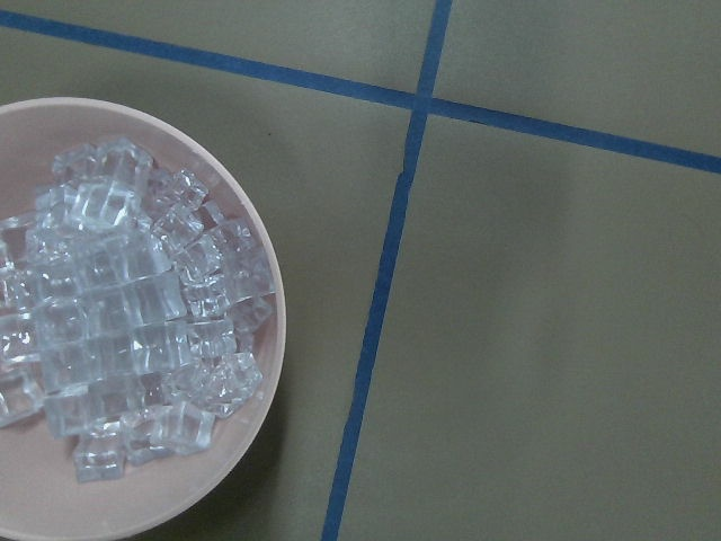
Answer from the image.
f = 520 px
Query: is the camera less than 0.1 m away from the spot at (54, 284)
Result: No
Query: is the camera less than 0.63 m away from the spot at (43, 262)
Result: Yes
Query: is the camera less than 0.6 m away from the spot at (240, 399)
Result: Yes
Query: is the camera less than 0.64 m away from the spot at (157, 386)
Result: Yes
